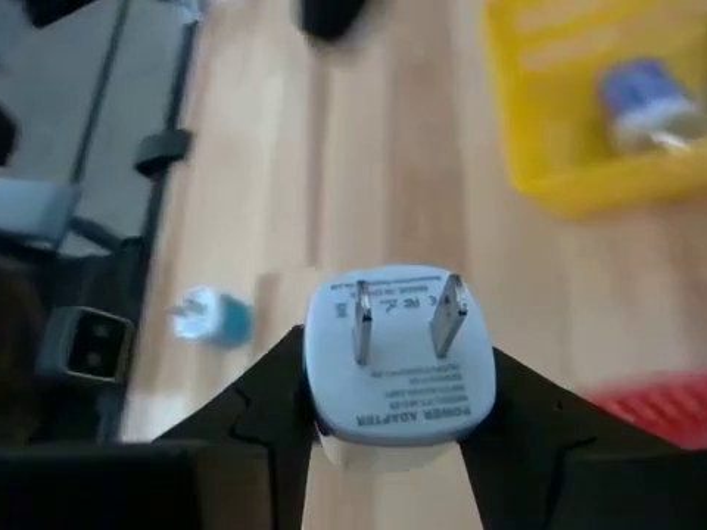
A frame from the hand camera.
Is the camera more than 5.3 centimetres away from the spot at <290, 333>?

Yes.

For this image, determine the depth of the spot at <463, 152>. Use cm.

27.8 centimetres.

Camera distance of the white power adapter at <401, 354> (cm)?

7.3 centimetres.

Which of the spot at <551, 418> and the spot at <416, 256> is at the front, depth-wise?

The spot at <551, 418>.

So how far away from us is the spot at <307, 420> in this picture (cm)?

8.2 centimetres.

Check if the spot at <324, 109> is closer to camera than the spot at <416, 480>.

No.

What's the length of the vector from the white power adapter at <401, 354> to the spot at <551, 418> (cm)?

2.2 centimetres.

